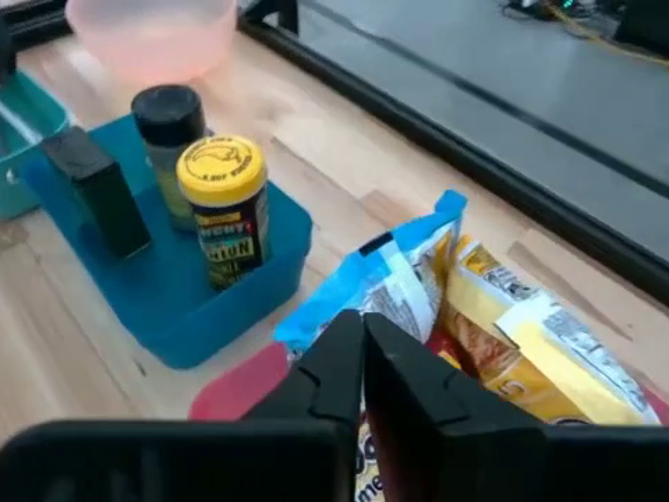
Which is the closer of the two, pixel (307, 370) or pixel (627, 177)? Answer: Pixel (307, 370).
Which is the closer of the two, pixel (485, 35) or pixel (354, 313)? Answer: Pixel (354, 313).
Which is the closer of the two, pixel (604, 343) or pixel (560, 225)? Answer: Pixel (604, 343).
Give me the direct distance from pixel (354, 313) to pixel (485, 35). Round it. Say it as you would aloud. Answer: One hundred six inches.
From where this photo was taken, how far away is pixel (75, 417)? Round it. Say it as you would aloud. Answer: Eleven inches.
Distance of pixel (604, 343) relative to pixel (75, 417)? Round it. Say it as you would aloud. Answer: Fourteen inches.
